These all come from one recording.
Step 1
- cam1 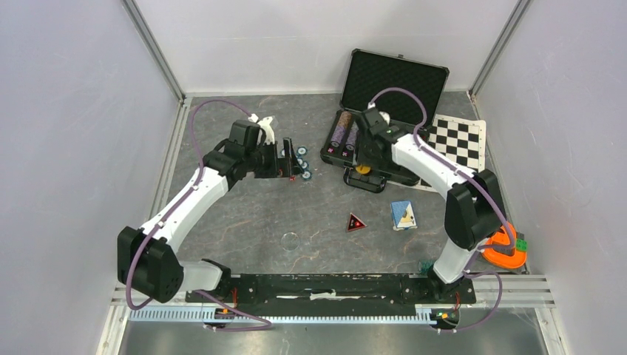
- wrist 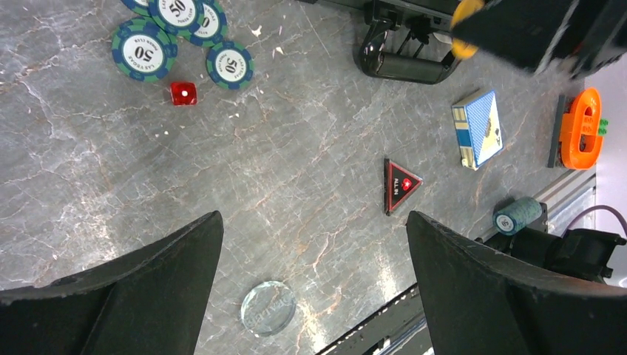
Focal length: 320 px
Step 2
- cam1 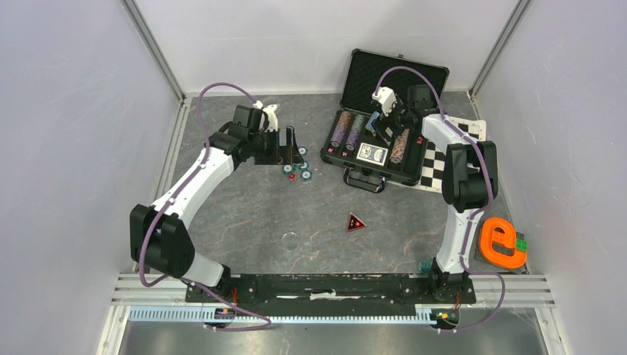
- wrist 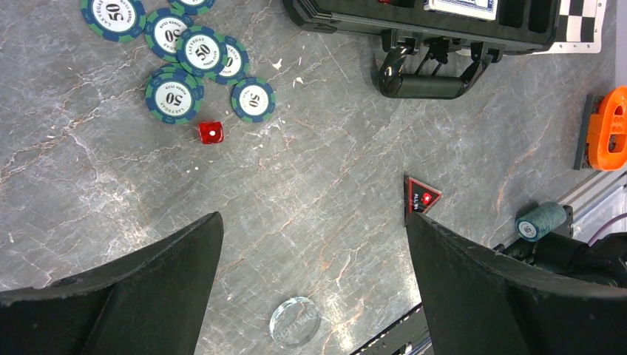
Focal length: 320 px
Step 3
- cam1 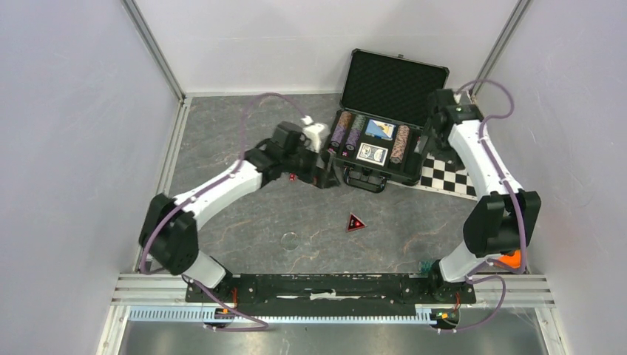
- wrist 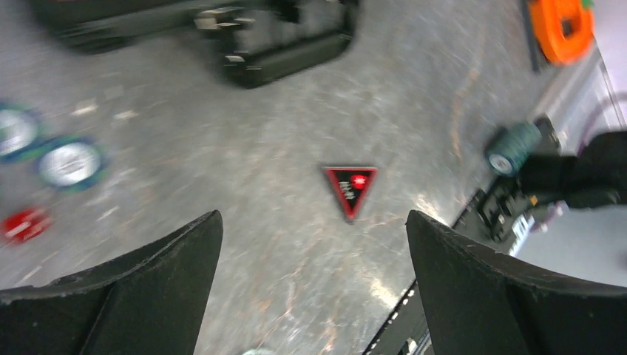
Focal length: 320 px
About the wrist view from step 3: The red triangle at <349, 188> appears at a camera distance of 326mm.
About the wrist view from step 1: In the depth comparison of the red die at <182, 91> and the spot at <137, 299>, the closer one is the spot at <137, 299>.
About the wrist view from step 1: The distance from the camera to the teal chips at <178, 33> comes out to 247mm.
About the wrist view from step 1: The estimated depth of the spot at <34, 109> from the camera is 217mm.
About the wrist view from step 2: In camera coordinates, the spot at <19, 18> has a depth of 211mm.
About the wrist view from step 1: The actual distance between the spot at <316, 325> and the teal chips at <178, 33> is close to 325mm.
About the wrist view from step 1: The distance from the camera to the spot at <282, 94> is 303mm.
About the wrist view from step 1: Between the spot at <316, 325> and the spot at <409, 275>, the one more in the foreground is the spot at <316, 325>.
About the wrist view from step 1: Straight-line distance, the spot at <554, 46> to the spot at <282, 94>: 213mm.
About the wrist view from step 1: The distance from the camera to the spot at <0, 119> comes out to 210mm.
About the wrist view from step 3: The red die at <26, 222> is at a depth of 210mm.
